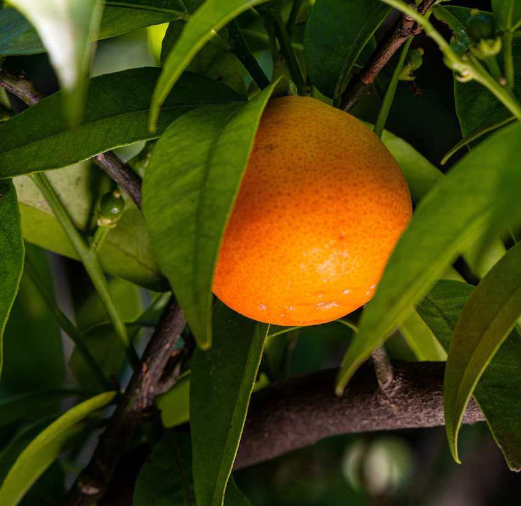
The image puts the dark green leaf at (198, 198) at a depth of 19.6 cm.
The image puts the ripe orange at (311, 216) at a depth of 21.4 cm.
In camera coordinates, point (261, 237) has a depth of 21.7 cm.
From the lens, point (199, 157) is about 20.6 cm away.
